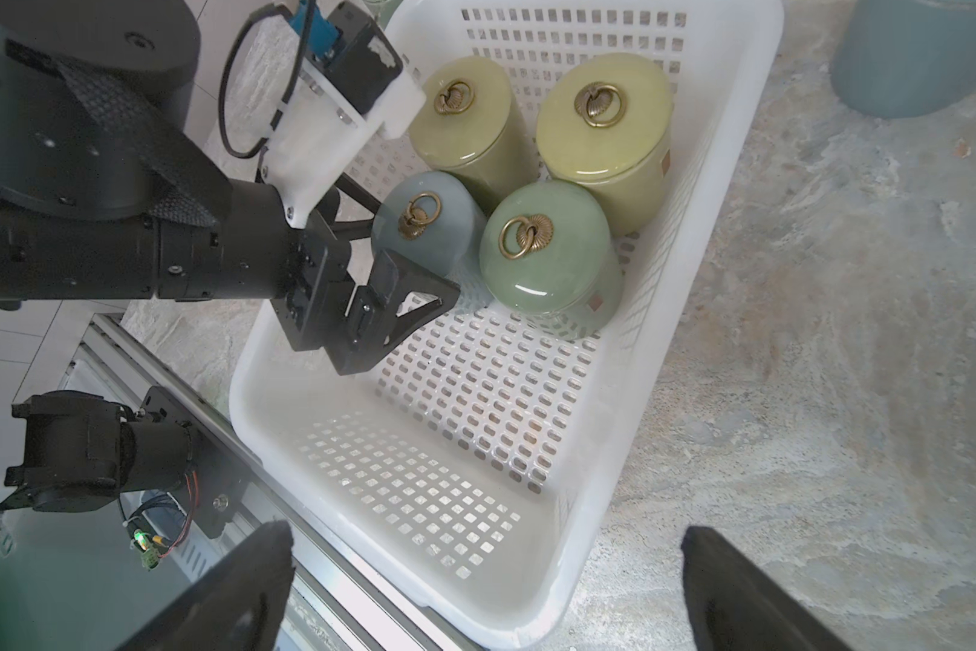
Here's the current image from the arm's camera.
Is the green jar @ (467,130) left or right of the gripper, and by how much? left by 15 millimetres
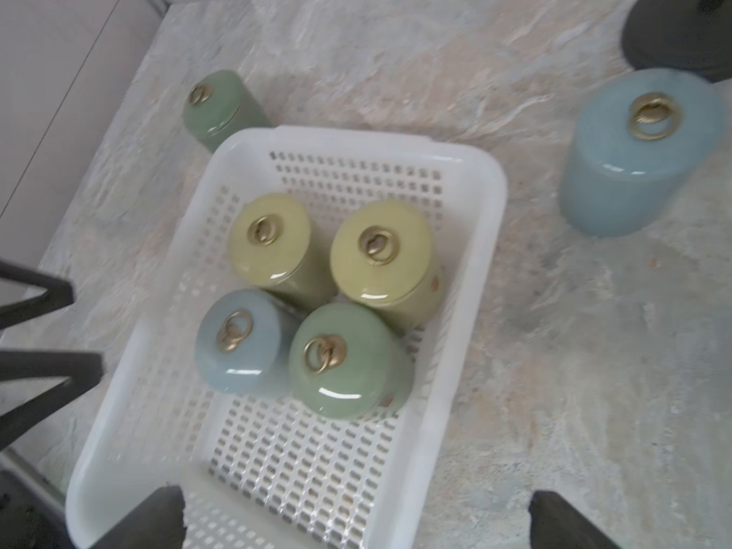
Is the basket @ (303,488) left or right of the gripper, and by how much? left by 50 millimetres
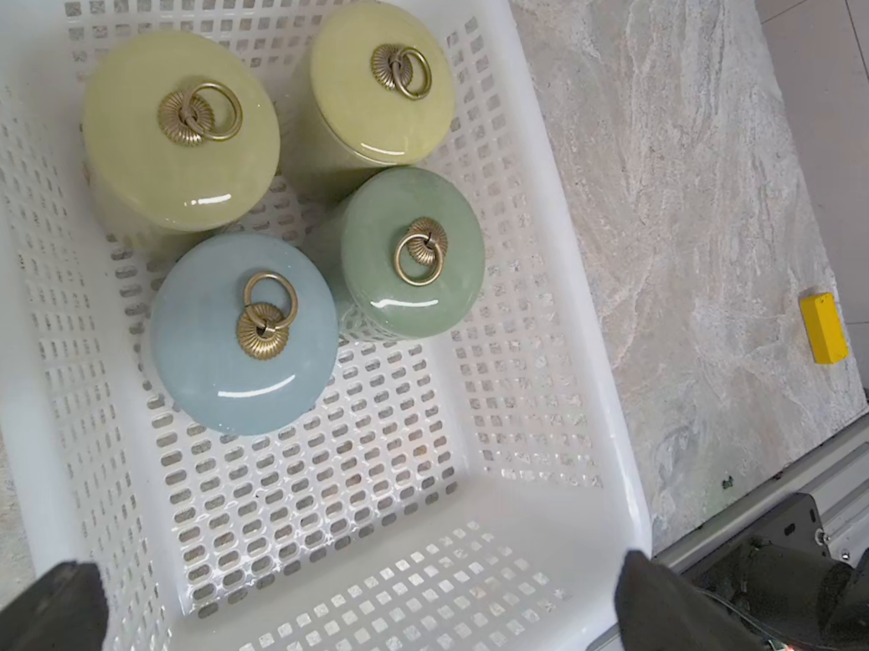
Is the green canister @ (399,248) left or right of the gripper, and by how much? right by 15 millimetres
